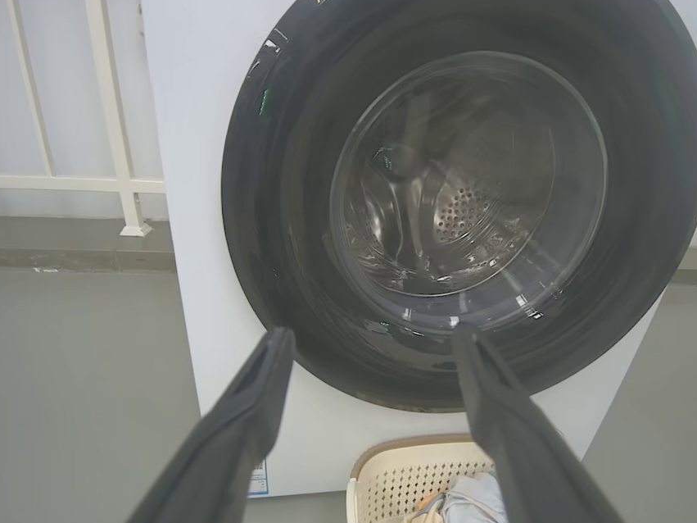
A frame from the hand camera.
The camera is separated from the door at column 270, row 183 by 35.4 centimetres.
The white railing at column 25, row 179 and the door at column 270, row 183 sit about 105.9 centimetres from each other.
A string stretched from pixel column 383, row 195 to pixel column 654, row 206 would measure 27.4 centimetres.
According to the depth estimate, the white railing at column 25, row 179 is 108.4 centimetres from the camera.
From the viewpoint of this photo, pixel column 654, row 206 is 38.3 centimetres away.
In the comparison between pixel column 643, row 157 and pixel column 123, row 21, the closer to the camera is pixel column 643, row 157.
